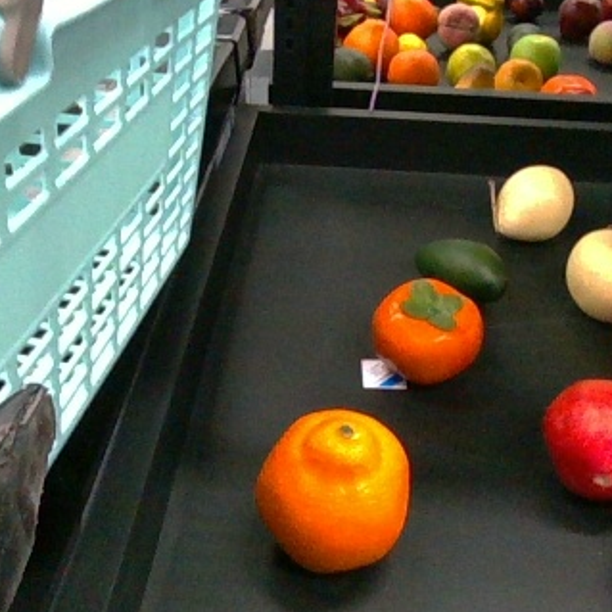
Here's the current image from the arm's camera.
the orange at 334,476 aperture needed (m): 0.094
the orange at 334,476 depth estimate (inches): 17.7
